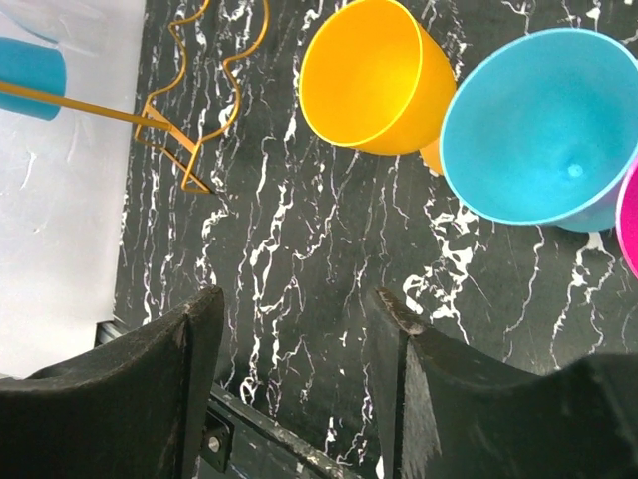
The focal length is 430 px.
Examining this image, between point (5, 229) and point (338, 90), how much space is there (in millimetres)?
625

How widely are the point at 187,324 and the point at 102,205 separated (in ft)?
2.458

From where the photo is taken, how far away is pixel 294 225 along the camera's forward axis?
0.499 m

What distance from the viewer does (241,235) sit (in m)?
0.556

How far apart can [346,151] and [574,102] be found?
24.6 centimetres

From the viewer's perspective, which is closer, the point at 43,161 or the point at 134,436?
the point at 134,436

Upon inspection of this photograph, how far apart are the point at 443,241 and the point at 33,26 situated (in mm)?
676

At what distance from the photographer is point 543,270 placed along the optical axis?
0.334 metres

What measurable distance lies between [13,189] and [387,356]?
74.1 centimetres

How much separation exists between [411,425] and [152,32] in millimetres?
788

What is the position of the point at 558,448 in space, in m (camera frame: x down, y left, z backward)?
(0.020, -0.023, -0.041)

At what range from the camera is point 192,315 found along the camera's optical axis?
0.111m

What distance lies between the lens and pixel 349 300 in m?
0.448

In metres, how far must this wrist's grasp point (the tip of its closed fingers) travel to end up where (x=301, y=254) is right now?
0.342

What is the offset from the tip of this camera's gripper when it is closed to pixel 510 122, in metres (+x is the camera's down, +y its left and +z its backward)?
(-0.085, -0.117, -0.094)

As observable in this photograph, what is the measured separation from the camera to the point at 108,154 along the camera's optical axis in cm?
75.0

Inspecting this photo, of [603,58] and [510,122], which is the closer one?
[603,58]

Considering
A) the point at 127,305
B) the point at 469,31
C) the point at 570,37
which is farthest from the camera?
the point at 127,305

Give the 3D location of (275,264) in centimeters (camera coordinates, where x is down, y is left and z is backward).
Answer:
(3.1, 5.2, -51.7)

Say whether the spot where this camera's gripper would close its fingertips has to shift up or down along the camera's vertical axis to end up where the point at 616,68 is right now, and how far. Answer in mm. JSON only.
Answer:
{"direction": "up", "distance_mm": 91}

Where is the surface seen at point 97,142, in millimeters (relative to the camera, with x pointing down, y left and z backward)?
(-166, 380, -734)

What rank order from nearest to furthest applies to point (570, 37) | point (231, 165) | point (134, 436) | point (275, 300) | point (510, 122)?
point (134, 436) < point (570, 37) < point (510, 122) < point (275, 300) < point (231, 165)

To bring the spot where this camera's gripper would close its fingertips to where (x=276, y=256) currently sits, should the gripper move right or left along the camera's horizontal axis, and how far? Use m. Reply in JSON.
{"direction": "left", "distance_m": 0.041}

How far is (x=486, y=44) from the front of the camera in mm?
365

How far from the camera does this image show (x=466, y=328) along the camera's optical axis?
0.370 meters

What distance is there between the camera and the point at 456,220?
14.91 inches

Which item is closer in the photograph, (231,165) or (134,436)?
(134,436)
